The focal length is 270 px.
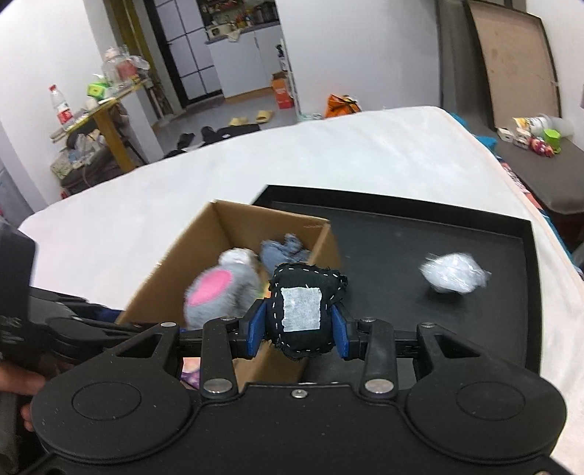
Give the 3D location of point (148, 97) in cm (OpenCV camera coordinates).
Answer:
(-163.6, -159.0, 250.6)

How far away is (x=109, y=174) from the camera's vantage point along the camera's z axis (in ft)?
4.392

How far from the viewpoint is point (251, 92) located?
96.20 inches

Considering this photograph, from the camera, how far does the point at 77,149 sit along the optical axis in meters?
1.237

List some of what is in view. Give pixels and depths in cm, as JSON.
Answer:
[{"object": "black tray", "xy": [475, 329], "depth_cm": 22.9}]

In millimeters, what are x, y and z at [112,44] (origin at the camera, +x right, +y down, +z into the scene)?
(-1205, -1284, 1180)

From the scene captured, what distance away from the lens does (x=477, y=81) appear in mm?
535

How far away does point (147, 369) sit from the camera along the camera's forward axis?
5.7 centimetres

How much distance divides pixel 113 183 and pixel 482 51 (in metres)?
1.178

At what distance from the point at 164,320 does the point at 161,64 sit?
3.348 metres

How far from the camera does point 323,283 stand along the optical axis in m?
0.132

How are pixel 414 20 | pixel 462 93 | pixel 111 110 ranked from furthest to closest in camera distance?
pixel 111 110 > pixel 414 20 > pixel 462 93

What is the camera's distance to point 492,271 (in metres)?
0.264

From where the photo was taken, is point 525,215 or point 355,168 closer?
point 525,215

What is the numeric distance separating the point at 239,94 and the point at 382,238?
104.13 inches

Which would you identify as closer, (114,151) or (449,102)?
(114,151)

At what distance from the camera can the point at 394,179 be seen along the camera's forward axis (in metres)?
0.432

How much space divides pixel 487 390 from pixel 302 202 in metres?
0.390
